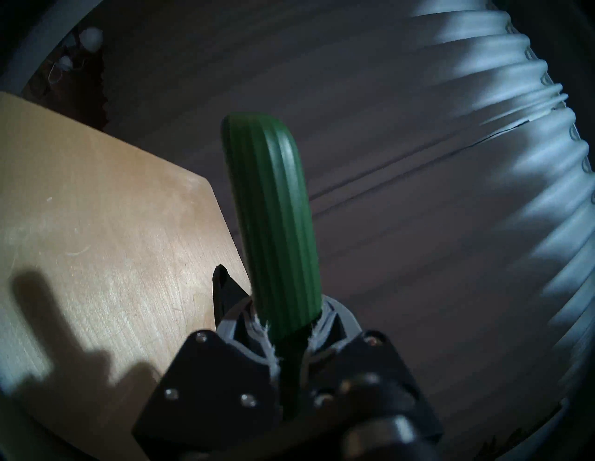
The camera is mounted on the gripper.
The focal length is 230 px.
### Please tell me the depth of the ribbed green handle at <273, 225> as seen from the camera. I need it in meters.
The ribbed green handle at <273, 225> sits about 0.082 meters away.

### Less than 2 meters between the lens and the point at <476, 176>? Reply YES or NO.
YES

